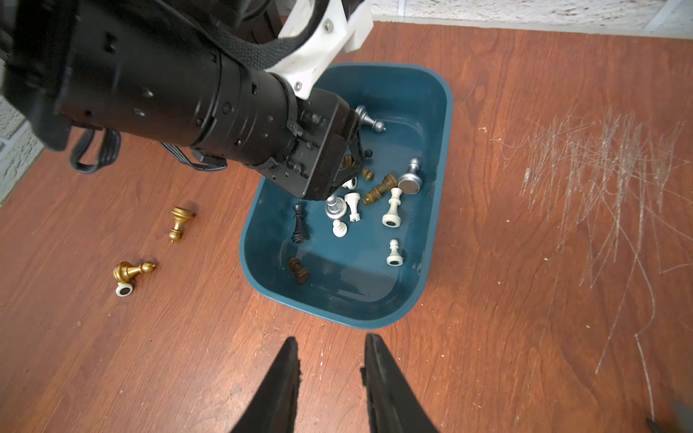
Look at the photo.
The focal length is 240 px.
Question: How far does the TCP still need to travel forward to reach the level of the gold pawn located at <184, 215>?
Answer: roughly 0.215 meters

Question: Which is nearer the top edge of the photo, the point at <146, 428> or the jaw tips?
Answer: the jaw tips

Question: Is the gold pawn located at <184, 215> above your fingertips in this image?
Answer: yep

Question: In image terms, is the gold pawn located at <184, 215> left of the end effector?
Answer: yep

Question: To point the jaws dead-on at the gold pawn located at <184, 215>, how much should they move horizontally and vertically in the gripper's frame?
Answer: left: 0.199 meters, then down: 0.053 meters

